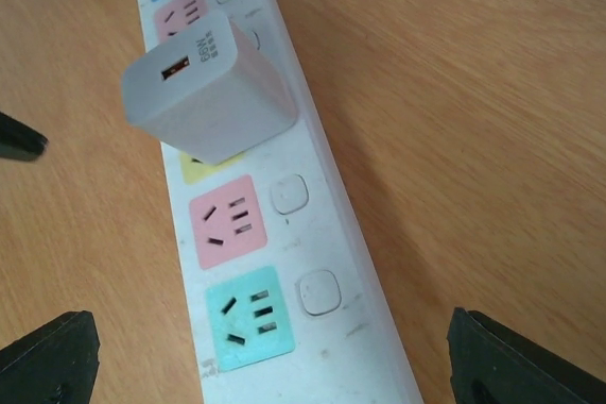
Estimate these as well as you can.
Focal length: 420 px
Looking across the image horizontally, which side of the white USB adapter are the gripper fingers on? -> Right
Compared with the long white power strip, is the white USB adapter on the right or the left in the picture? -> Left
With respect to the image's vertical axis, is the white USB adapter displaced down or up from the long white power strip? -> Up
